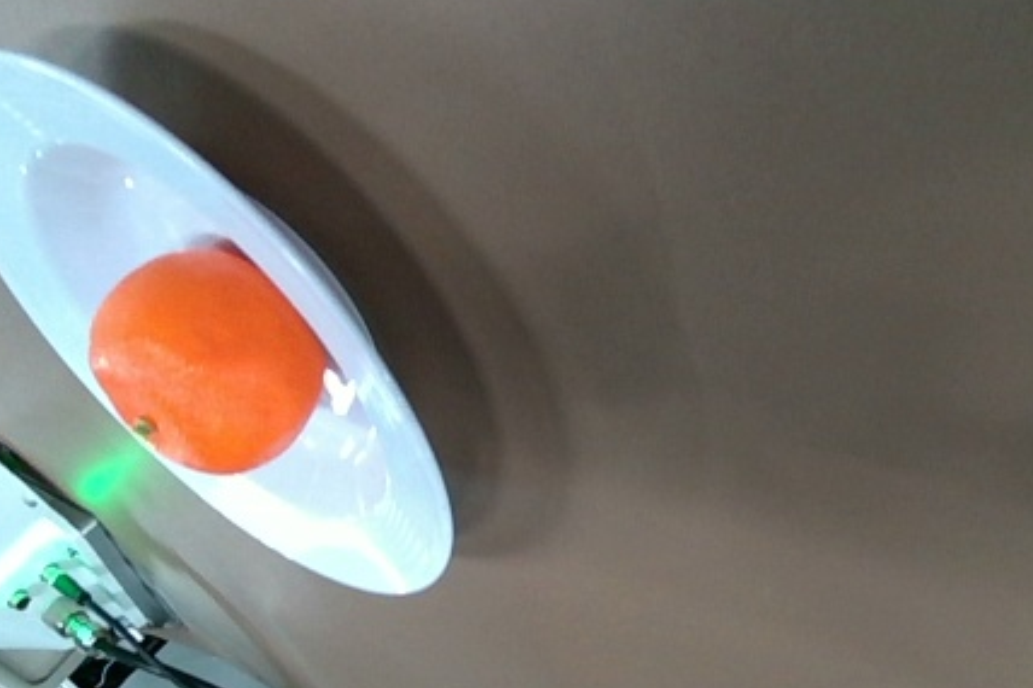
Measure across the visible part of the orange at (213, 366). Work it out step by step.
Physical size ≈ 7.1 cm
Endpoints: (124, 278), (290, 443)
Size in pixels = √((290 − 124)² + (443 − 278)²) = 234 px
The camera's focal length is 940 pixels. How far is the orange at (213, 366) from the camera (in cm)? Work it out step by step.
Depth = focal length × physical size ÷ size in pixels = 940 × 7.1 ÷ 234 = 28.5 cm
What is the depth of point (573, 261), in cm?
22.4
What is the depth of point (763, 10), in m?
0.15
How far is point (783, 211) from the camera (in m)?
0.18
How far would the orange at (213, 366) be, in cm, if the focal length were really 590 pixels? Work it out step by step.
Depth = focal length × physical size ÷ size in pixels = 590 × 7.1 ÷ 234 = 17.9 cm
